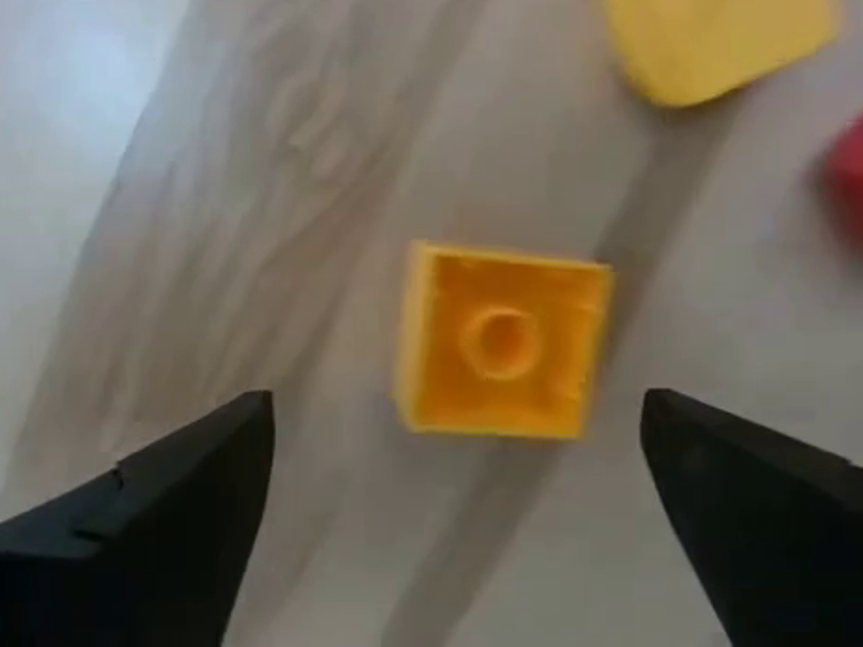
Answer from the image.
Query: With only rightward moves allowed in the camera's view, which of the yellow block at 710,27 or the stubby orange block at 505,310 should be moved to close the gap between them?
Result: The stubby orange block
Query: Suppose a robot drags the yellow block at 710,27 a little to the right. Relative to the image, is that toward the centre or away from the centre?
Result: Away from the centre
